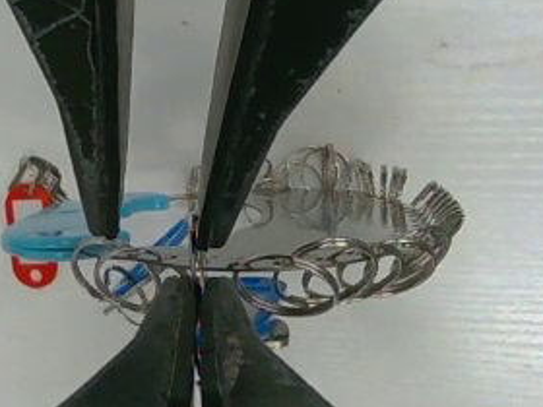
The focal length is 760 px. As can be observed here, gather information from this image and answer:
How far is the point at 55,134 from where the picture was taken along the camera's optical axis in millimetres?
331

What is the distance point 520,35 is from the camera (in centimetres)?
30.3

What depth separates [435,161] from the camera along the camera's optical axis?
1.026 feet

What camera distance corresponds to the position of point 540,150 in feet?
1.009

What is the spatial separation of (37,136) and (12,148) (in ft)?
0.044

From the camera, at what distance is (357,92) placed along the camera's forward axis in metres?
0.313

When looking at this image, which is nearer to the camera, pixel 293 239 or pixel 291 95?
pixel 291 95

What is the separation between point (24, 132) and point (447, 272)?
0.193 metres

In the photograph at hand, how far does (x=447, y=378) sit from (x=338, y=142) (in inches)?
4.27

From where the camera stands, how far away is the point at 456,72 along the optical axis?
307 mm

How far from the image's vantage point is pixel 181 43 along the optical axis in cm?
31.9

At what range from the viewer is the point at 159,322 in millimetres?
114

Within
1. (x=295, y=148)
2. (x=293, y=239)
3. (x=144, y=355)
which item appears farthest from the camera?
(x=295, y=148)

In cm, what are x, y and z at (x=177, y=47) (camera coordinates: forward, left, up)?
(31.9, 4.0, 6.6)

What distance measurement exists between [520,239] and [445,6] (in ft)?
0.321

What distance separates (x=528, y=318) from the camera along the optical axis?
1.037ft

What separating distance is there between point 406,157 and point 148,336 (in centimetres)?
22.1

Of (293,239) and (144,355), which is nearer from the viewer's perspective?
(144,355)

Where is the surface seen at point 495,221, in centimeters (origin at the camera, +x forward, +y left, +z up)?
(31.3, -9.0, -0.7)

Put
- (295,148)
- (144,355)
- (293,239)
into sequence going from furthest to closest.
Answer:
(295,148), (293,239), (144,355)

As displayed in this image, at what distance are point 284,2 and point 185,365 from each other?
0.154 feet

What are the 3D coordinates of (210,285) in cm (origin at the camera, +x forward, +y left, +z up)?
(13.4, 1.1, -1.5)
